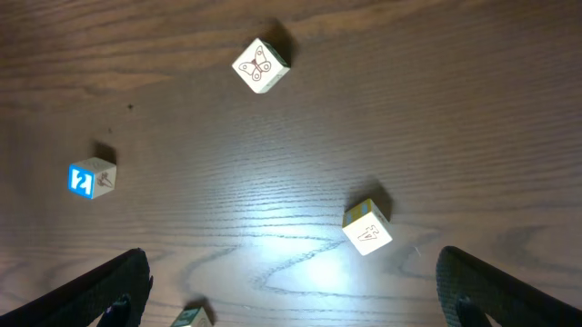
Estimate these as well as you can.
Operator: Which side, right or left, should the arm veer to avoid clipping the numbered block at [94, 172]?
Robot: Right
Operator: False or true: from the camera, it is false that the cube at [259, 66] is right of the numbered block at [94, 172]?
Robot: False
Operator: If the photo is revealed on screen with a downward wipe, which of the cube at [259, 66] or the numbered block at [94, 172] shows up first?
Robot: The cube
